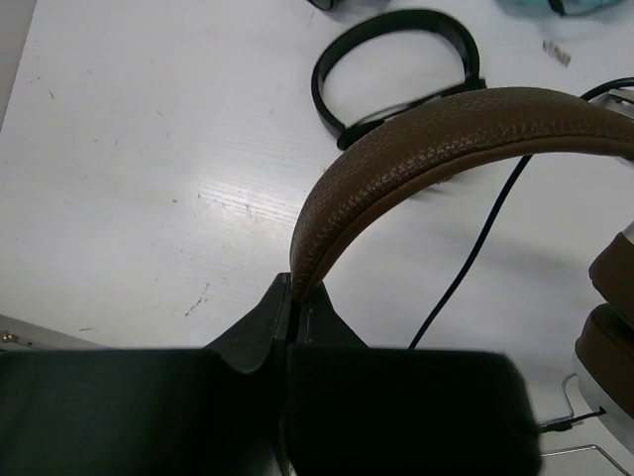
Q: in the picture how much farther away the surface at x=227, y=121 is than the brown headband at x=446, y=134
Reply in plain English.
A: Roughly 30.0 cm farther from the camera.
Q: Relative to the camera, is the surface at x=447, y=105 farther off than the surface at x=407, y=293? True or false?
A: False
Q: Quick one: depth of the surface at x=440, y=252? Reply in plain English.
A: It's about 36.4 cm away.
Q: Range to the surface at x=144, y=130? Reply in plain English.
A: Maybe 39.9 cm.
Q: Work out how far the surface at x=75, y=170 is from the camera's viewpoint. Reply in plain English.
A: Roughly 40.4 cm from the viewpoint.
Q: The surface at x=447, y=202 — depth? Reply in plain English.
A: Around 36.5 cm.
Q: Kindly provide the distance between the surface at x=227, y=121 and the brown headband at x=446, y=134. Reply in plain English.
A: About 33.7 cm, straight-line.
Q: What distance is there between the surface at x=144, y=130 and the surface at x=75, y=170? Reply in plain English.
A: 8.5 cm
